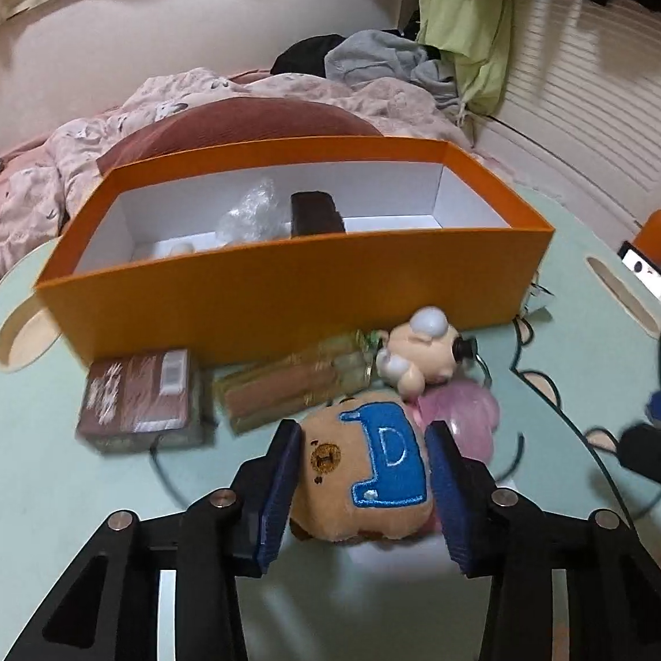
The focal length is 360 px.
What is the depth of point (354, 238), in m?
0.125
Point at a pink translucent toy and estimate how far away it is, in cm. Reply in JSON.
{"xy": [464, 419], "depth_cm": 14.1}
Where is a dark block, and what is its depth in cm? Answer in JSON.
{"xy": [314, 214], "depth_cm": 18.6}
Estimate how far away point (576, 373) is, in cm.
18.0
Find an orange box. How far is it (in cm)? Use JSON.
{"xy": [305, 283], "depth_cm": 13.4}
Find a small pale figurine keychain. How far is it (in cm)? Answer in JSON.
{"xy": [426, 352], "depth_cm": 14.6}
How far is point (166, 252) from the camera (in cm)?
21.5
